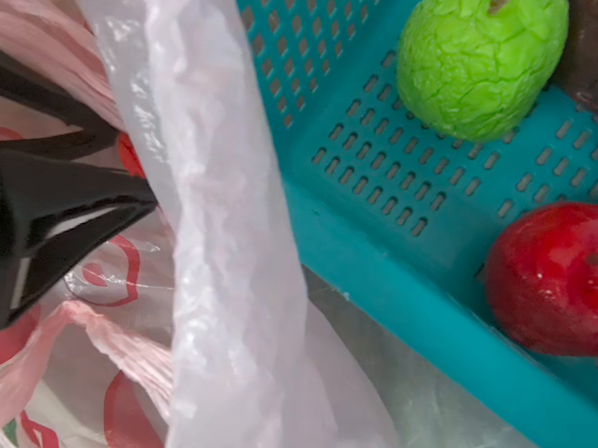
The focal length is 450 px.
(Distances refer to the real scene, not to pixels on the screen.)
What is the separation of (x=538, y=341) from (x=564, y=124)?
4.33 inches

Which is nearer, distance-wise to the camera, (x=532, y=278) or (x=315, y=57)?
(x=532, y=278)

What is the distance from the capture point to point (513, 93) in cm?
21.7

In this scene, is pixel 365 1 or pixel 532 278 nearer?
pixel 532 278

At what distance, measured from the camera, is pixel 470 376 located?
153mm

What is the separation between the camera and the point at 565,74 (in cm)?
24.7

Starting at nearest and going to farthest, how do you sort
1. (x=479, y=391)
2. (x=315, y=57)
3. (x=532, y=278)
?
(x=479, y=391) < (x=532, y=278) < (x=315, y=57)

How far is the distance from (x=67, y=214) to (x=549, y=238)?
0.625ft

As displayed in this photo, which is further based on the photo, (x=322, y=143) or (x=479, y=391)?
(x=322, y=143)

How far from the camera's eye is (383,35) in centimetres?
27.4

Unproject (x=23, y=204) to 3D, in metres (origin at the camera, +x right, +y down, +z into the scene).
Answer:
(-0.079, -0.006, 0.118)

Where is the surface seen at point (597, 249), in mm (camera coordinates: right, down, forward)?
(116, 11, 200)

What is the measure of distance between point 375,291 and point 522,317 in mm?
83

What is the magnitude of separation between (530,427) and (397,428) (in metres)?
0.092

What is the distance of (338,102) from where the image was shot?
26.6 cm

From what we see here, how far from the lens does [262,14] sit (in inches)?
7.66

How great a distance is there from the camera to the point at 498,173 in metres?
0.254

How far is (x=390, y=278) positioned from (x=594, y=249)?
95mm

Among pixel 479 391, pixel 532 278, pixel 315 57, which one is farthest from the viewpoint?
pixel 315 57

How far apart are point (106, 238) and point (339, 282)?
0.092m

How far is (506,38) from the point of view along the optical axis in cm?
21.2

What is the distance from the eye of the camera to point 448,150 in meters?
0.259

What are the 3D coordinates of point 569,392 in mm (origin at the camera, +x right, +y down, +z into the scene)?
(81, 49, 147)
